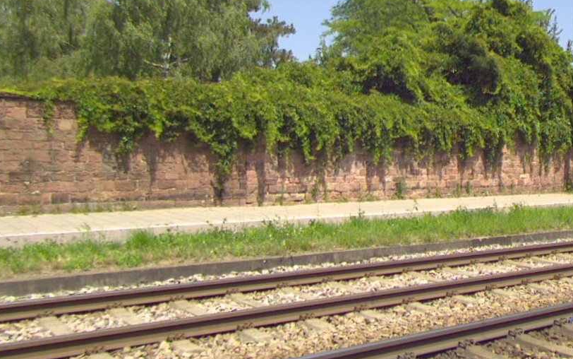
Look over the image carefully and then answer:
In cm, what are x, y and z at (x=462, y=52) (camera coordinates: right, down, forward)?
(529, -368, 2051)

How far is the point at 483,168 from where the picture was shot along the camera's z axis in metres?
20.2

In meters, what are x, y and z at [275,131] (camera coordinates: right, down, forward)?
(-0.20, -1.00, 15.42)

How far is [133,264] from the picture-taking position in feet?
27.7

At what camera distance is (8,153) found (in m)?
13.3

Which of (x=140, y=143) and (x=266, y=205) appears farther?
(x=266, y=205)

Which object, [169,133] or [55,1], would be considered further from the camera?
[55,1]

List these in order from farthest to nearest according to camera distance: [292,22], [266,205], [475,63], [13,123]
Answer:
1. [292,22]
2. [475,63]
3. [266,205]
4. [13,123]

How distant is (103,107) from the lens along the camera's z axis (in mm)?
13854

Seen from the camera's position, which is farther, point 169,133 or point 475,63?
point 475,63

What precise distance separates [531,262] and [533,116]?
12.1 meters

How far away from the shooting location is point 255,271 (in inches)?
354

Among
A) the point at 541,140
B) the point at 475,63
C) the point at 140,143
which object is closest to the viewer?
the point at 140,143

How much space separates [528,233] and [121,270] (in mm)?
6973

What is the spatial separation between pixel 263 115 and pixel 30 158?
454 cm

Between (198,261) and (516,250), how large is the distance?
195 inches

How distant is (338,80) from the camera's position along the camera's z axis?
18.7 metres

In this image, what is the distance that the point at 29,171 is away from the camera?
13.4 m

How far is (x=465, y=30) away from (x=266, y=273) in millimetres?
15154

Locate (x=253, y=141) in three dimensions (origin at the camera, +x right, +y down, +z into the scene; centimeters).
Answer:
(-67, -78, 1547)

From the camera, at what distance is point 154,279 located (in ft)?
27.6

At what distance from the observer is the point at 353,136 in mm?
17132

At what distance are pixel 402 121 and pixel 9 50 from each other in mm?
31655
